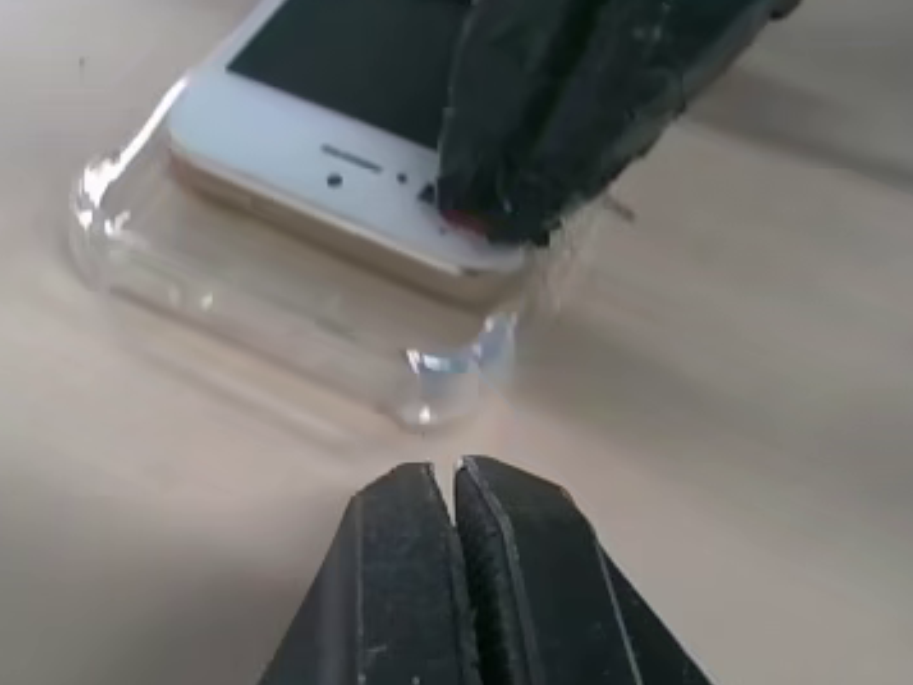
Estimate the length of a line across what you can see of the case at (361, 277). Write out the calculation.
Actual size ≈ 5.9 cm
Opposite edges: (76, 188), (517, 326)
Size in pixels = sqrt((517 - 76)^2 + (326 - 188)^2) = 462 px
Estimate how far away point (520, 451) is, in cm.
11.5
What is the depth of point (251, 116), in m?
0.129
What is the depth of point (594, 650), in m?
0.064
